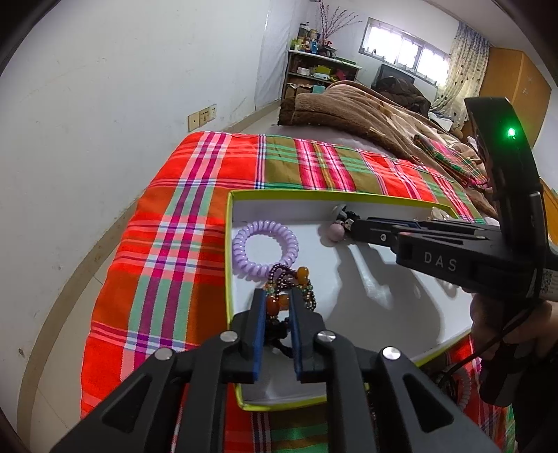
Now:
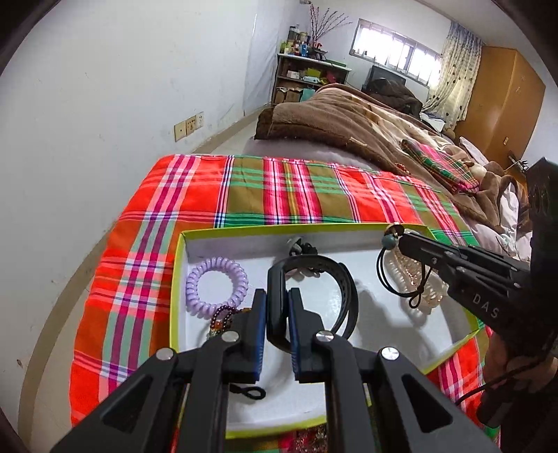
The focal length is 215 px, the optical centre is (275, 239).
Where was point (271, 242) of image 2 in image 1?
[318, 208]
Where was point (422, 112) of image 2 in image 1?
[430, 111]
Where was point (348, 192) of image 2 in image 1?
[376, 173]
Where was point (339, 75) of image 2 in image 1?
[349, 72]
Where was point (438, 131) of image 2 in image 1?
[446, 130]
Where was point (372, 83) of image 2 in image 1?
[382, 81]
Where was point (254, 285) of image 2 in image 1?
[302, 247]
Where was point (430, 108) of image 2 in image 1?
[438, 107]
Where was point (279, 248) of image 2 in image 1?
[323, 214]
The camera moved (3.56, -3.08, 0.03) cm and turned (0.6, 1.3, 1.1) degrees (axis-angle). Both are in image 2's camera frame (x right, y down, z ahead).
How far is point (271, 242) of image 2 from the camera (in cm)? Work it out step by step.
Same point in image 1: (318, 208)
Lens distortion: small
With the camera's turn undone = (318, 208) rotated by (-0.6, -1.3, -1.1) degrees = (312, 210)
Shift in x = 312 - 271 = 41 px
Pixels from centre = 312 - 275 = 37 px
Depth = (focal length * move right - pixels from centre * move ahead) / shift = (215 * 3.56 - 37 * 0.03) / 41 = (765.4 - 1.11) / 41 = 764.29 / 41 = 18.6 cm
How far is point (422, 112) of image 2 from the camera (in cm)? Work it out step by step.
Same point in image 1: (430, 111)
Lens distortion: too large to triangulate
Depth: about 167.3 cm
